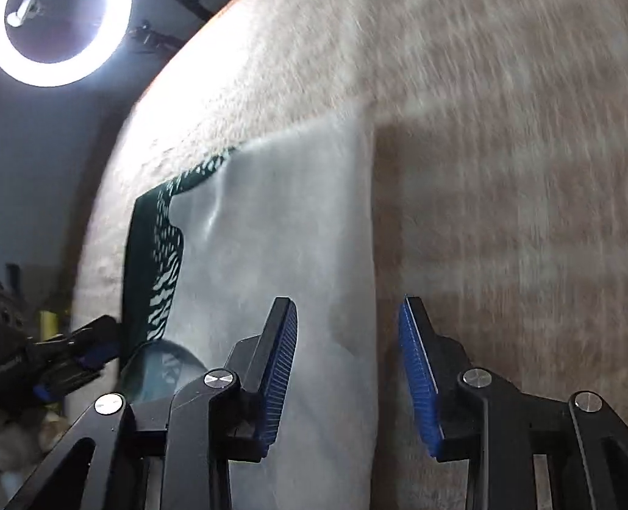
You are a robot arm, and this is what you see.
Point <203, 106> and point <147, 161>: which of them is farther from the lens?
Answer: point <147, 161>
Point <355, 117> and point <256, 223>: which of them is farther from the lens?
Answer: point <256, 223>
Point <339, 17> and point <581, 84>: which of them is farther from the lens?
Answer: point <339, 17>
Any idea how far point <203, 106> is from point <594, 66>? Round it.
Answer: Around 0.32 m.
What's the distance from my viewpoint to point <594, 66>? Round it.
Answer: 0.10 m, roughly.
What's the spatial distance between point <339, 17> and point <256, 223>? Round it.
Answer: Just about 0.15 m.
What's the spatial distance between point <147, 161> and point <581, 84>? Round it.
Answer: About 0.43 m, straight-line.
